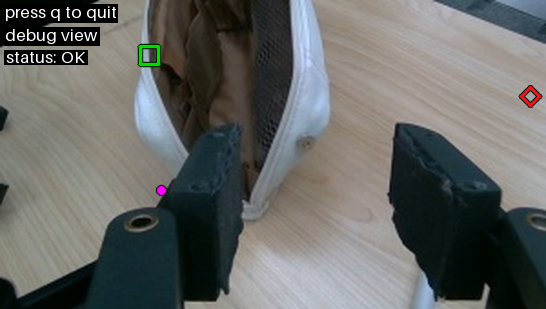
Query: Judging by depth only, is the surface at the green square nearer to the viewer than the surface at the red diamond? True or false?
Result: true
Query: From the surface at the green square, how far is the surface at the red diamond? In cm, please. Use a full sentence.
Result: The segment joining the surface at the green square and the surface at the red diamond has a length of 29.1 cm.
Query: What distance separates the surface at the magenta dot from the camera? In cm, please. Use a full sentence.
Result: The surface at the magenta dot is at a depth of 29.4 cm.
